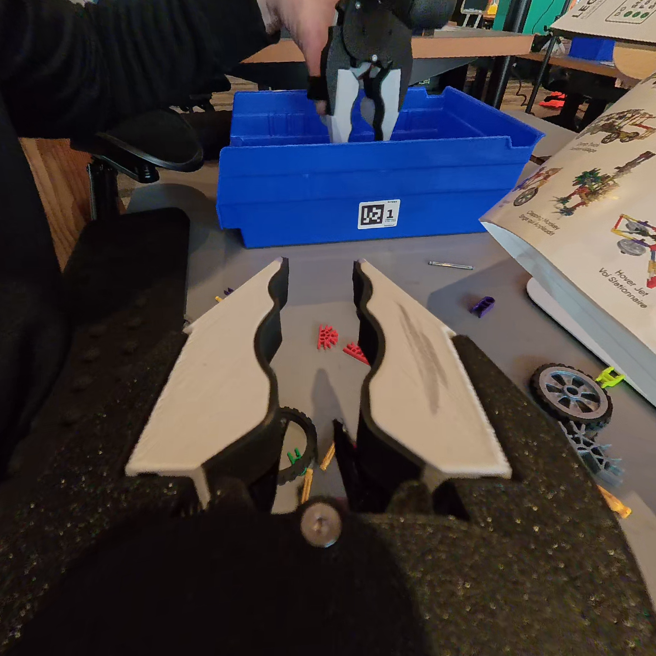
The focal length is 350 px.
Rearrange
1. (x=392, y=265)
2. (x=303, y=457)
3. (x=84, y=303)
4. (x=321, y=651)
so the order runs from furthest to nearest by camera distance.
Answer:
1. (x=392, y=265)
2. (x=84, y=303)
3. (x=303, y=457)
4. (x=321, y=651)

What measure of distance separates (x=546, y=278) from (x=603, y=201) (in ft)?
0.232

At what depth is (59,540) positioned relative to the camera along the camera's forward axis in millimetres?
55

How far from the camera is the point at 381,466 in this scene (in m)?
0.077

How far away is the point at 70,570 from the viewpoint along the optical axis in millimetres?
52

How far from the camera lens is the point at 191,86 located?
356 mm

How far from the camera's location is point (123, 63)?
0.320m

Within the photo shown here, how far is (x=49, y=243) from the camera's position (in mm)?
239

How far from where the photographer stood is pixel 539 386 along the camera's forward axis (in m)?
0.229

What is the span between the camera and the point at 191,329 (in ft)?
0.314

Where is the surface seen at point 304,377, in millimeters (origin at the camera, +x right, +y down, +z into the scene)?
(-16, 32, 242)

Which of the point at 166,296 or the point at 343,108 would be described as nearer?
the point at 166,296

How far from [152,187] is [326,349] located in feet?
1.180

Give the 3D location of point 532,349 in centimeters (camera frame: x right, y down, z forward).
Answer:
(15.1, 1.4, 26.1)

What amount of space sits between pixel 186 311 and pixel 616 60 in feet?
1.194

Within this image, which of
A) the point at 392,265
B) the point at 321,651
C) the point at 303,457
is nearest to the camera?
the point at 321,651

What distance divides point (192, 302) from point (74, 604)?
0.266m

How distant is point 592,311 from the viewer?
19.7 centimetres

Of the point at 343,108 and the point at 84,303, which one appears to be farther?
the point at 343,108

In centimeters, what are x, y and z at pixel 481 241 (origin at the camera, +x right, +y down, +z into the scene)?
(16.1, -9.3, 36.4)

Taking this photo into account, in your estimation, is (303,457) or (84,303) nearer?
(303,457)

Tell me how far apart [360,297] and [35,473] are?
0.179 metres

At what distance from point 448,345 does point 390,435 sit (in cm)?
3.3
